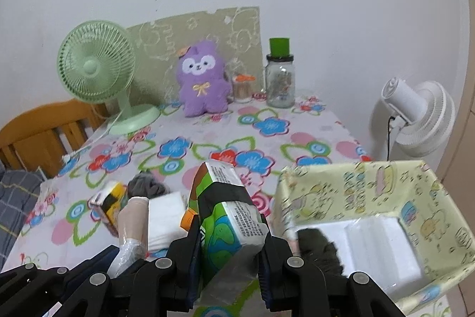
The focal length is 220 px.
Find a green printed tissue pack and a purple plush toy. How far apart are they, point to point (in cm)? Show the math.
Green printed tissue pack: at (234, 231), depth: about 8.5 cm
Purple plush toy: at (203, 92), depth: about 54.3 cm
Offset across the image: about 22.8 cm
Depth offset = 54.3 - 8.5 = 45.8 cm
Distance = sqrt(offset across the image^2 + depth offset^2) = sqrt(22.8^2 + 45.8^2) = 51.2 cm
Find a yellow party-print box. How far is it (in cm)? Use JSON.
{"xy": [313, 194], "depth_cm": 22.3}
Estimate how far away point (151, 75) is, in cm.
63.9
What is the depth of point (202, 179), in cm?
12.5
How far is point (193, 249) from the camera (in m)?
0.089
